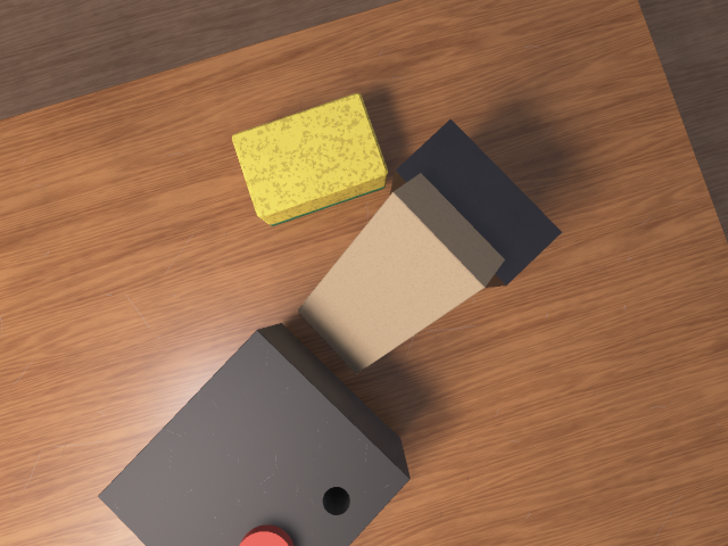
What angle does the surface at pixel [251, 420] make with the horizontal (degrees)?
0
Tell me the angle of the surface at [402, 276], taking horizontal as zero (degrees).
50
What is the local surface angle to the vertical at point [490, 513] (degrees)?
90
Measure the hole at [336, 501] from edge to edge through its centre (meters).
0.017
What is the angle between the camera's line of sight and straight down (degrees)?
4
